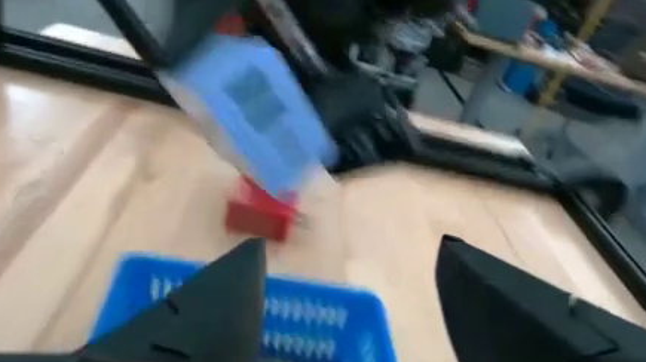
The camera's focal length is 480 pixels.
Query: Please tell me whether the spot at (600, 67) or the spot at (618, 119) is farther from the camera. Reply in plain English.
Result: It's the spot at (618, 119).
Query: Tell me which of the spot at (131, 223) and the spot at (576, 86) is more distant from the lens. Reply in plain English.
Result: Farther: the spot at (576, 86)
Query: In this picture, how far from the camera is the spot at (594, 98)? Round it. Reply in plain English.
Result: Approximately 9 feet.
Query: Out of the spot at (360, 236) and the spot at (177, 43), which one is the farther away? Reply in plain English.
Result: That's the spot at (360, 236).
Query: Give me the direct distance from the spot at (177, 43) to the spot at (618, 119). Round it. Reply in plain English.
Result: I'd say 11 feet.
